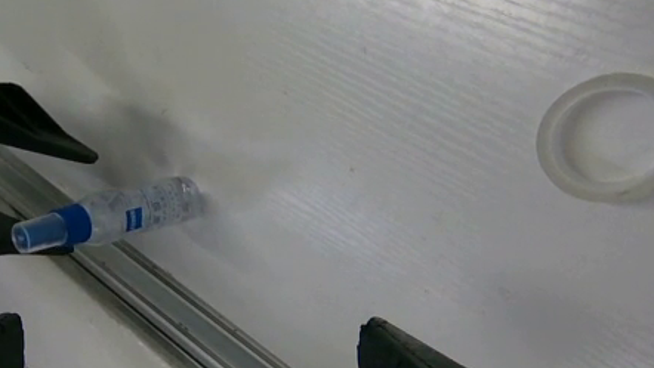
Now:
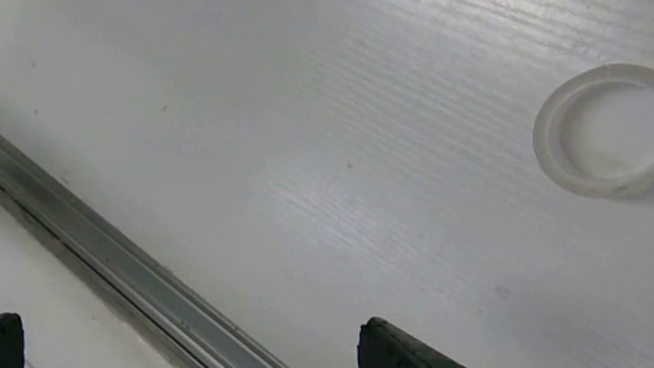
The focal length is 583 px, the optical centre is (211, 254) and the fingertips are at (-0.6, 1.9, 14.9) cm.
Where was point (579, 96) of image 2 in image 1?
[581, 104]
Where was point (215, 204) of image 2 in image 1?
[216, 207]
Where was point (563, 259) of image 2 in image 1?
[565, 261]
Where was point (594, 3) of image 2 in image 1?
[595, 13]
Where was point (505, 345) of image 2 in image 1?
[507, 344]
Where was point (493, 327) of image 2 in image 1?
[495, 327]
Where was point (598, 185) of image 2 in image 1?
[600, 190]
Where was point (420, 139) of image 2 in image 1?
[424, 144]
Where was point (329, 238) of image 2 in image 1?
[331, 241]
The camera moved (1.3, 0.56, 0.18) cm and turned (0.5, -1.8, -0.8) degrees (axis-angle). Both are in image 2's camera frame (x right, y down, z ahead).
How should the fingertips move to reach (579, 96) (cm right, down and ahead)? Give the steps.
In image 1: (581, 104)
Lens distortion: small
Corrected for the turn = (581, 104) rotated by (-0.5, 1.8, 0.8) degrees = (608, 112)
Parallax in x = 608 - 579 = 29 px
Pixels from centre = 608 - 211 = 397 px
Depth = (focal length * move right - pixels from centre * move ahead) / parallax = (583 * 1.3 - 397 * 0.18) / 29 = (757.9 - 71.46) / 29 = 686.44 / 29 = 23.7 cm
Right of the camera: about 15.2 cm
Down from the camera: about -6.5 cm
Offset = (right, down, depth) - fingertips = (15.2, -6.5, 23.7) - (-0.6, 1.9, 14.9) = (15.8, -8.4, 8.8) cm
Between the fingers? no
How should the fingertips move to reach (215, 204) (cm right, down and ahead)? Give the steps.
In image 1: (216, 207)
Lens distortion: small
Corrected for the turn = (216, 207) rotated by (-0.5, 1.8, 0.8) degrees = (235, 212)
Parallax in x = 235 - 215 = 20 px
Pixels from centre = 235 - 211 = 24 px
Depth = (focal length * move right - pixels from centre * move ahead) / parallax = (583 * 1.3 - 24 * 0.18) / 20 = (757.9 - 4.32) / 20 = 753.58 / 20 = 37.7 cm
Right of the camera = (x - centre x) * depth / focal length = (215 - 211) * 37.7 / 583 = 0.3 cm
Down from the camera = (y - centre y) * depth / focal length = (204 - 254) * 37.7 / 583 = -3.2 cm
Offset = (right, down, depth) - fingertips = (0.3, -3.2, 37.7) - (-0.6, 1.9, 14.9) = (0.9, -5.1, 22.8) cm
Between the fingers? no
